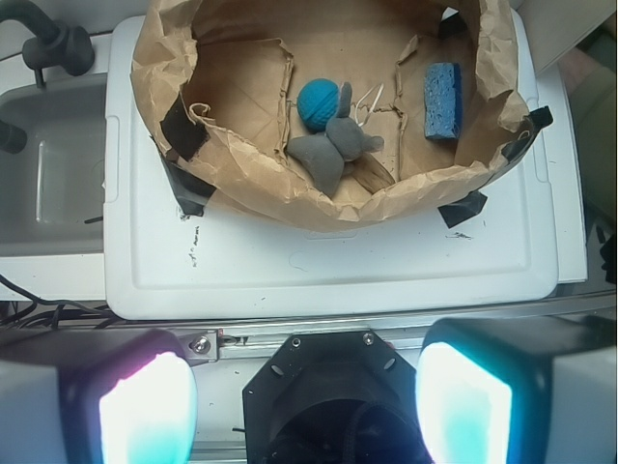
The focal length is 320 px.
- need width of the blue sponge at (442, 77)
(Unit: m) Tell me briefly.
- roughly 0.031m
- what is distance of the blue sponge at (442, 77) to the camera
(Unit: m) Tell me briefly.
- About 0.267m.
